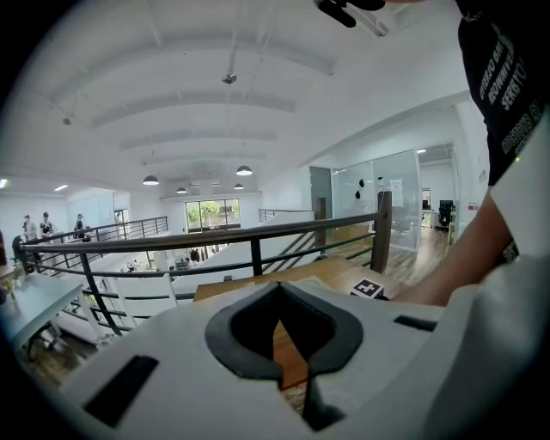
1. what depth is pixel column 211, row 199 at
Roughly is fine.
617 centimetres
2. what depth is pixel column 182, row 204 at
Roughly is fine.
581 centimetres
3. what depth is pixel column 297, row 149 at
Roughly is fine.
321 centimetres
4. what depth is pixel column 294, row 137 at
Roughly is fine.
327 centimetres
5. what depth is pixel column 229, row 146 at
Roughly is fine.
445 centimetres
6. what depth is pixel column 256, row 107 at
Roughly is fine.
281 centimetres
